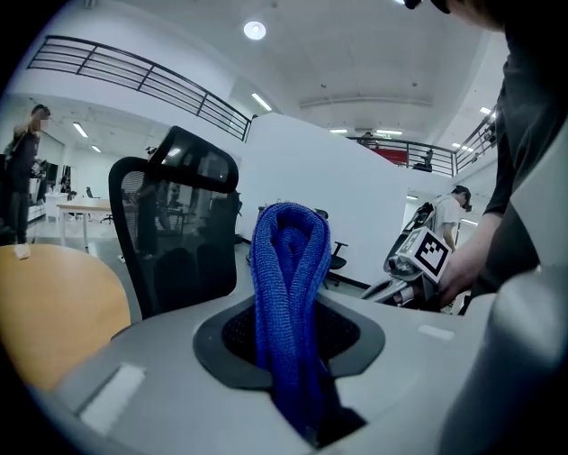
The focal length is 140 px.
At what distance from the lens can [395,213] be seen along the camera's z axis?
1.800 meters

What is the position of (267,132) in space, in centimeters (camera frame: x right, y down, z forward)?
(-43.3, -247.4, 310.5)

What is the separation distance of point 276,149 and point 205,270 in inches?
126.34

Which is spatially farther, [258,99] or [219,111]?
[258,99]

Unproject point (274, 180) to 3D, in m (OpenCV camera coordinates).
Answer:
(-0.227, -1.066, 2.978)

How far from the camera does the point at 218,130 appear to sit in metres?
2.846

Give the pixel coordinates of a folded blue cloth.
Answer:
(289, 286)

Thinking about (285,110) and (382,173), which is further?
(285,110)

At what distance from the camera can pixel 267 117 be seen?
3120 mm

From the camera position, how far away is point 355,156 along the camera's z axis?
2092 millimetres

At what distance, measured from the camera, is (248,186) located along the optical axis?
3.372m

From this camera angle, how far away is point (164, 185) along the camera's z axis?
328 millimetres

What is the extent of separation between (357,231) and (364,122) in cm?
619.8

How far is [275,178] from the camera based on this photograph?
116.07 inches

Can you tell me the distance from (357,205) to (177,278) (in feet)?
7.957

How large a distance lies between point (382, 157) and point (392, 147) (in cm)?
218.2

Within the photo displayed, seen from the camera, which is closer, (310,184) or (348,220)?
(348,220)

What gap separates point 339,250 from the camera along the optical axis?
2.264m
